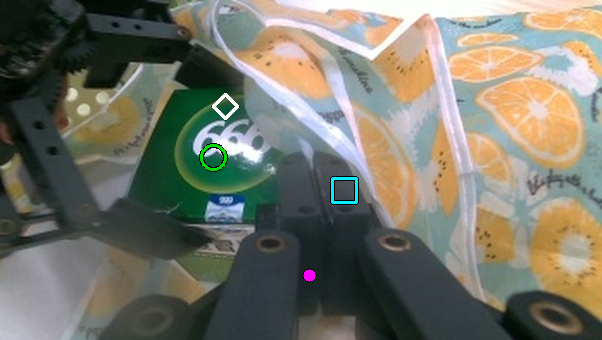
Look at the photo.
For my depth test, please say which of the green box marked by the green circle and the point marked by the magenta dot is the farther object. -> green box marked by the green circle
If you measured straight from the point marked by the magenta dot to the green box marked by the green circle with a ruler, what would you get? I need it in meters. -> 0.091
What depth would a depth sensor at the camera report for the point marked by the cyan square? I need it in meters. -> 0.088
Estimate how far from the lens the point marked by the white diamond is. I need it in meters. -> 0.172
